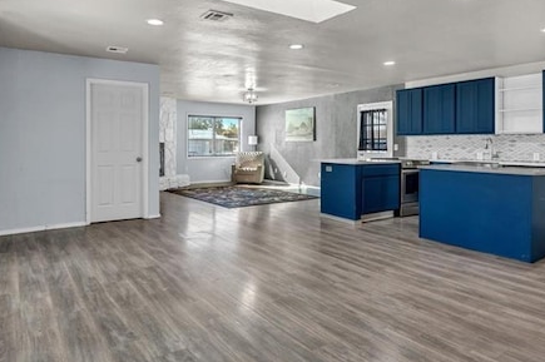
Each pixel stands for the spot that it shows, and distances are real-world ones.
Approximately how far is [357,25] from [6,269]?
13.9 ft

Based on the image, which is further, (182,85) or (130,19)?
(182,85)

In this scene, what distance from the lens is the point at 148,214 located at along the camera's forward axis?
6337 millimetres

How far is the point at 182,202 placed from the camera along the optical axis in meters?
8.21

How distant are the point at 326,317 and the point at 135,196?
4334mm

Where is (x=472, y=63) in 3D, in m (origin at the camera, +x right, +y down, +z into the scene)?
(3.06, -1.81, 5.99)

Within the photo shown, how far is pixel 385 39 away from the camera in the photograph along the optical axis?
4649mm

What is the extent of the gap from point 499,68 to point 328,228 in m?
3.84

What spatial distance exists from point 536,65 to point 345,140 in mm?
4450

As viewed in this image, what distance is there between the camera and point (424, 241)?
5.04 m

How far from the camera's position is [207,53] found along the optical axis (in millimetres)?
5373

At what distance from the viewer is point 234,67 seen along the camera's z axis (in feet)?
20.8

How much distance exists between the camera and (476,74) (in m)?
6.67

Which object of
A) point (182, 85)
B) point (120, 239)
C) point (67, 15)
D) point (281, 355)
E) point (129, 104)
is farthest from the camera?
point (182, 85)

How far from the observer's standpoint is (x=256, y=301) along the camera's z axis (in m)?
3.13

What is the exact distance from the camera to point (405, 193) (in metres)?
6.71

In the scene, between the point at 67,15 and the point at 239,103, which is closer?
the point at 67,15

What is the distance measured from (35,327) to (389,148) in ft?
24.1

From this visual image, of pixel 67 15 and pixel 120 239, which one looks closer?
pixel 67 15

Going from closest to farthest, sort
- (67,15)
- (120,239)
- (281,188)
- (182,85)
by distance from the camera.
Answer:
1. (67,15)
2. (120,239)
3. (182,85)
4. (281,188)

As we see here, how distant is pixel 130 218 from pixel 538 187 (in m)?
5.45

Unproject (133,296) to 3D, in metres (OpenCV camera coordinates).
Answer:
(-1.12, 0.92, 3.22)

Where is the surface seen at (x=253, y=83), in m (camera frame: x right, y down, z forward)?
(-0.39, -2.03, 8.08)
